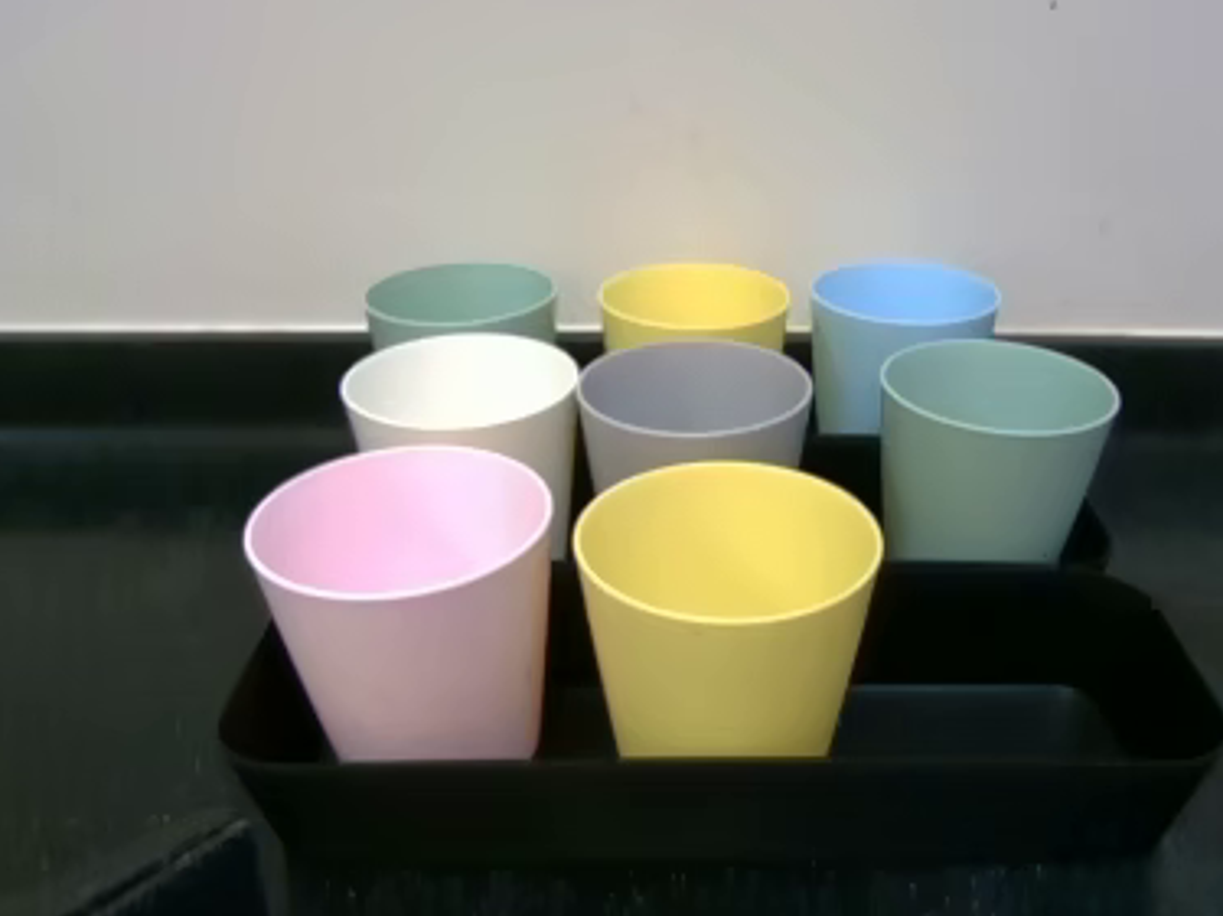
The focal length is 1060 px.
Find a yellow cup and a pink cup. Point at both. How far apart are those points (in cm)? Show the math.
Yellow cup: at (728, 552), depth ≈ 29.7 cm
Pink cup: at (396, 536), depth ≈ 29.1 cm
Offset in the image plane ≈ 9.2 cm
Depth offset = 29.7 − 29.1 = 0.6 cm
Distance = √(offset in the image plane² + depth offset²) = √(9.2² + 0.6²) = 9.2 cm
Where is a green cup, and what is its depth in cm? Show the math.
Location: (989, 444)
Opposite edges: (882, 451), (1100, 451)
Size in pixels = 1100 − 882 = 218 px
True size ≈ 6.7 cm
Distance = focal length × true size ÷ size in pixels = 1060 × 6.7 ÷ 218 = 32.6 cm
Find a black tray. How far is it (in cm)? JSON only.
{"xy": [1035, 722], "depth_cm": 33.9}
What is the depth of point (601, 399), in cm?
35.6
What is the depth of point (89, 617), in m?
0.381
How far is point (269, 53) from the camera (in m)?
0.414
